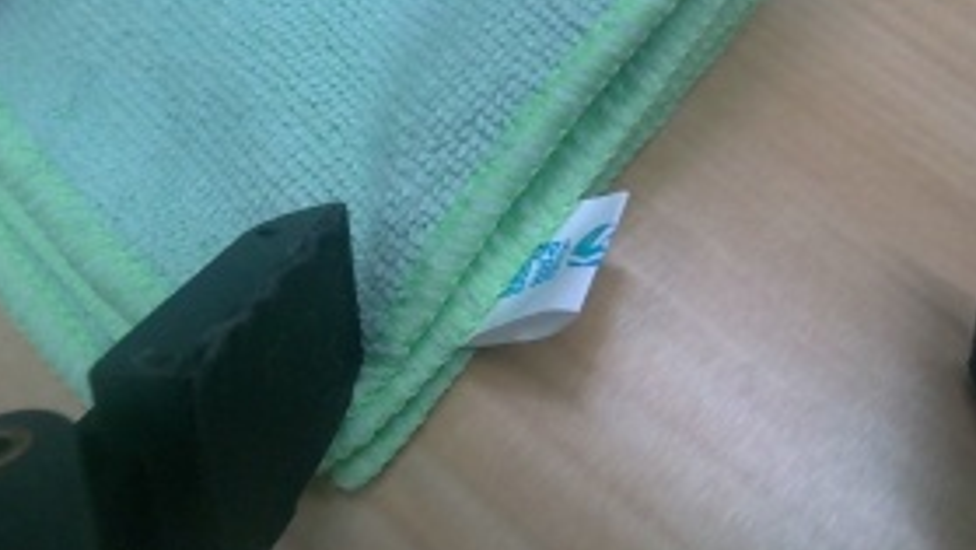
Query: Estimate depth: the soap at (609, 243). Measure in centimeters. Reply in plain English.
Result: The camera can't see the soap from here.
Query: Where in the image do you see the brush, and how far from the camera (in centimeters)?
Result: There isn't a brush in this view.
